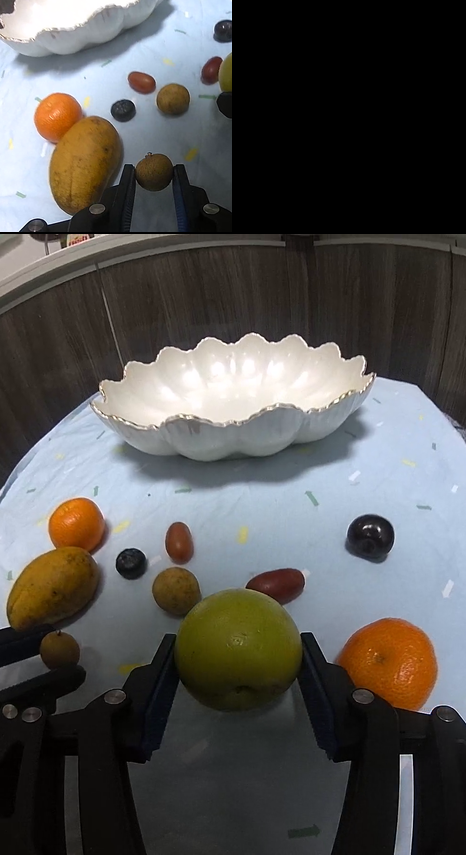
<question>Estimate how far from the lens the small brown longan at 153,172 is. Use cm.</question>
<answer>10.6</answer>
<question>camera to the yellow mango at 84,162 distance pls
Use cm.</question>
<answer>13.1</answer>
<question>I'd like the distance from the camera to the table at 81,72. Use cm.</question>
<answer>23.7</answer>
<question>What's the distance from my viewpoint to the spot at 75,17? Use cm.</question>
<answer>32.8</answer>
